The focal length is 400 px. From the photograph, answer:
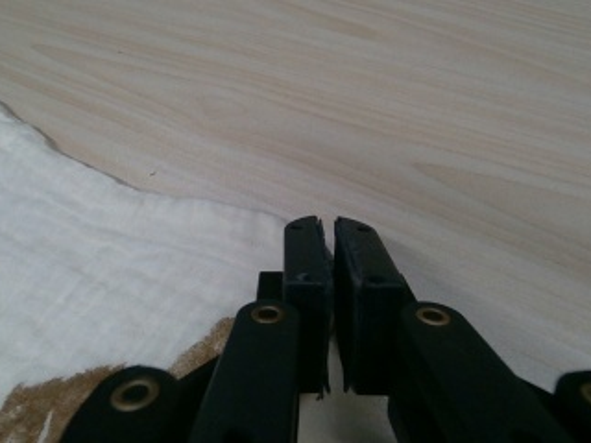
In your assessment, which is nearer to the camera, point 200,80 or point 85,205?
point 85,205

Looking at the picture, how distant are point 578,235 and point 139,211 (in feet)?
0.433

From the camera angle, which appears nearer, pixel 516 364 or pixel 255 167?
pixel 516 364

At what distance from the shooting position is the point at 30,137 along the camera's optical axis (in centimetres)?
15.2

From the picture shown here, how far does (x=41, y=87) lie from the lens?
166 millimetres

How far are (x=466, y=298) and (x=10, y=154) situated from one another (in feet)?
0.545

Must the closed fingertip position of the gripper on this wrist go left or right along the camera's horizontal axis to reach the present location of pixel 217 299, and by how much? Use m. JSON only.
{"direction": "left", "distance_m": 0.028}

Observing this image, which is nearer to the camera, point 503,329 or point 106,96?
point 503,329

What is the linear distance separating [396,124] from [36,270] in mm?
127

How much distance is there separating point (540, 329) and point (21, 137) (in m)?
0.186

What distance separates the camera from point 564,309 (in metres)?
0.104

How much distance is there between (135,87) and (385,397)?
0.145 metres

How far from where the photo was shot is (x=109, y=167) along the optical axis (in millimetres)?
141

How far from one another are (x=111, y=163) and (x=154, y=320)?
2.48 inches

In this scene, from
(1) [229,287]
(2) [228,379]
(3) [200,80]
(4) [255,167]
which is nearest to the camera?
(2) [228,379]

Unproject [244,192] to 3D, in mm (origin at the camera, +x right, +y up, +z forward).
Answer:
(-17, 9, 131)

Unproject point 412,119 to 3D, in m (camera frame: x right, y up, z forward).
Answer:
(0.040, 0.035, 0.140)

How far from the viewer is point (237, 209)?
12.8cm

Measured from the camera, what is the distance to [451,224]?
0.118 meters

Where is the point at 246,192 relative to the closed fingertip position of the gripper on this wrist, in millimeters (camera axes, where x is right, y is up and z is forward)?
(-22, 16, 18)

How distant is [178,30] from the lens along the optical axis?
0.177 metres

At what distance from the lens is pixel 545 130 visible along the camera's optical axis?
13.2cm

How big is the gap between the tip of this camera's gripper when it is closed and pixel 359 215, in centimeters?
1.9

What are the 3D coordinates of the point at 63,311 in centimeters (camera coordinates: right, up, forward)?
(-6.8, -2.6, 11.6)

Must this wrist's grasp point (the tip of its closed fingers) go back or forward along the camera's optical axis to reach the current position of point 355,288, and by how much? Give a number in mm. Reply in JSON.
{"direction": "back", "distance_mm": 39}

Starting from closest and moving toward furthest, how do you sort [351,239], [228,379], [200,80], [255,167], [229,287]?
[228,379] < [351,239] < [229,287] < [255,167] < [200,80]

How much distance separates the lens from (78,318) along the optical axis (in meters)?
0.114
